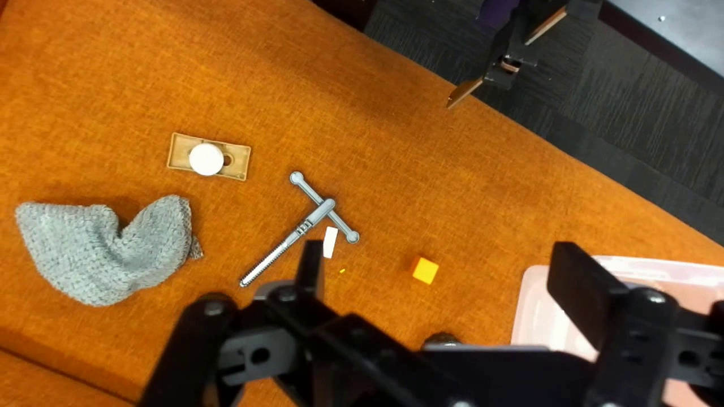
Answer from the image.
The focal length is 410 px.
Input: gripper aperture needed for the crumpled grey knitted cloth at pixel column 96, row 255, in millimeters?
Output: 108 mm
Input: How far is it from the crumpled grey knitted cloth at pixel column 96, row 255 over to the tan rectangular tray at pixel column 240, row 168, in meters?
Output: 0.181 m
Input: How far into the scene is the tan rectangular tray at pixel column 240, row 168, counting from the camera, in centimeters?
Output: 52.1 cm
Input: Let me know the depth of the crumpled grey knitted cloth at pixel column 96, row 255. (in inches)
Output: 17.2 in
